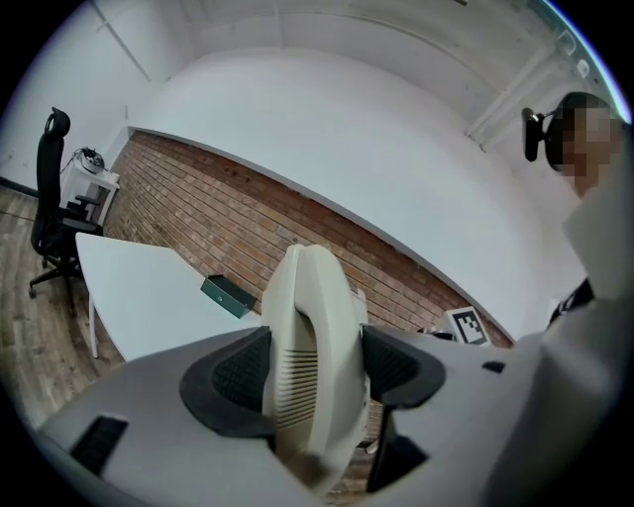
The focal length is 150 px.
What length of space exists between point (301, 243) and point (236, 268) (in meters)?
0.392

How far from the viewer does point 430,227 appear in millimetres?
671

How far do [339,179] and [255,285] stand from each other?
697 mm

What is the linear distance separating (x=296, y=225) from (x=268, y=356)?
75.8 centimetres

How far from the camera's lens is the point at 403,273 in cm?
79.5

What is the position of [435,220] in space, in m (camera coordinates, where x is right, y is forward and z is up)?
(0.638, 0.675, 0.181)

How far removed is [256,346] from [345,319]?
0.173 feet

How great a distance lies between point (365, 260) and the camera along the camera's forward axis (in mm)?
795

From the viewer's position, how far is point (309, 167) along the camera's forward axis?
68.3 centimetres

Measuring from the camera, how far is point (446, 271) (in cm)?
65.6

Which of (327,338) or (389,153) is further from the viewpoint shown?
(389,153)

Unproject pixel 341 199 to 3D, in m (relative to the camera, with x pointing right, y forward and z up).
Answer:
(0.115, 0.672, 0.255)

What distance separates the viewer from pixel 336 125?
71.2cm

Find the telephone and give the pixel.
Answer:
(309,326)

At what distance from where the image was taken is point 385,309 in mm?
774

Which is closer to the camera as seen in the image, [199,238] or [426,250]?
[426,250]

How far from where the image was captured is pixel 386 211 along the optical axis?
0.672 metres

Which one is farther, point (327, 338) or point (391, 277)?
point (391, 277)
